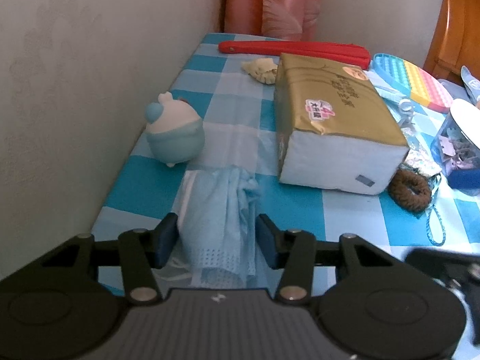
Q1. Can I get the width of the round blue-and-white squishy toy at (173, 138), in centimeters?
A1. approx. 4.4 cm

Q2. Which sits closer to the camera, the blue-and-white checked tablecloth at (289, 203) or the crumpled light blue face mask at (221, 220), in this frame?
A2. the crumpled light blue face mask

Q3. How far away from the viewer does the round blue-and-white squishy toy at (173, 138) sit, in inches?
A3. approx. 7.2 in

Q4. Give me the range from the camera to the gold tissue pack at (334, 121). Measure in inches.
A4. approx. 6.2 in

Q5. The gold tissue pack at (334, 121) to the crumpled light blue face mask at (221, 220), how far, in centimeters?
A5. approx. 9.9 cm

